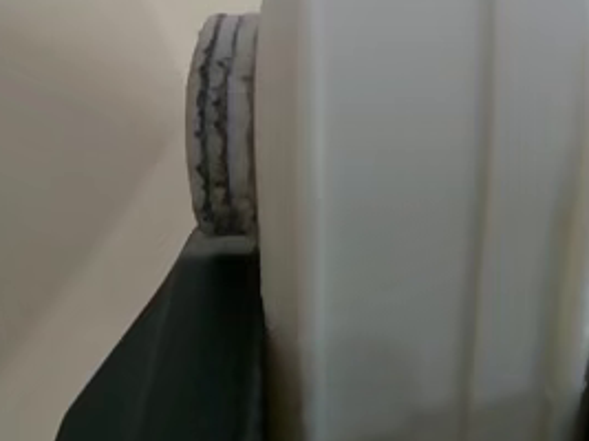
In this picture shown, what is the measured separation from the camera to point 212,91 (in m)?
0.08

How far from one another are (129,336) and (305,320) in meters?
0.01

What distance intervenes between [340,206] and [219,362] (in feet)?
0.05

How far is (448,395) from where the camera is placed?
0.07 m

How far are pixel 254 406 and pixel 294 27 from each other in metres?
0.03

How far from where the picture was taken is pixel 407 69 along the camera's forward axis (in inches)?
2.35

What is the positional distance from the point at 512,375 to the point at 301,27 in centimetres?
3.0

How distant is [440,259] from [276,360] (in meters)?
0.01

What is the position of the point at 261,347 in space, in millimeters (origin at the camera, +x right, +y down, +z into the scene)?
(-2, 10, 68)

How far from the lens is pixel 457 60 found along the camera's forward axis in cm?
6.0

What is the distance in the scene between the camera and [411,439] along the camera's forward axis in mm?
66

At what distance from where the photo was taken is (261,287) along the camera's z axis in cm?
6.8

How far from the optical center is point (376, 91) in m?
0.06

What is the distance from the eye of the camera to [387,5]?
6.0 centimetres

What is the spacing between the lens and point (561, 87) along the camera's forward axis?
59 mm

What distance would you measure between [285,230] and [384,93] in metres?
0.01

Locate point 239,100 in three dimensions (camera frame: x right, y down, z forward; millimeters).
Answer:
(-5, -11, 76)

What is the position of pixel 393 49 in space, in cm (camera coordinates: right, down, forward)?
(0.7, -1.2, 6.0)
